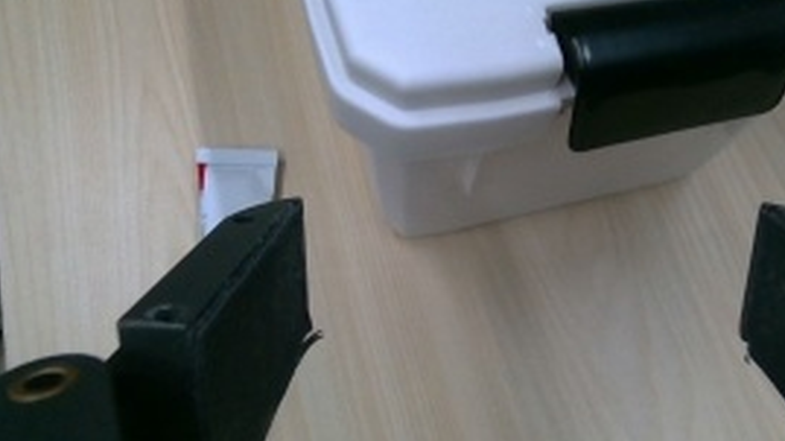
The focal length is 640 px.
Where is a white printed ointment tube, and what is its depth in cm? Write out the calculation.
Pixel: (237, 170)
Endpoints: (199, 192), (272, 192)
Apparent span = 272 - 199 = 73 px
Real span ≈ 3.0 cm
Depth = focal length · real span / apparent span = 640 · 3.0 / 73 = 26.3 cm
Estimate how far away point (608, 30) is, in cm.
15.6
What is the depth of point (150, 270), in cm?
26.6
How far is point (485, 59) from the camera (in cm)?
15.0
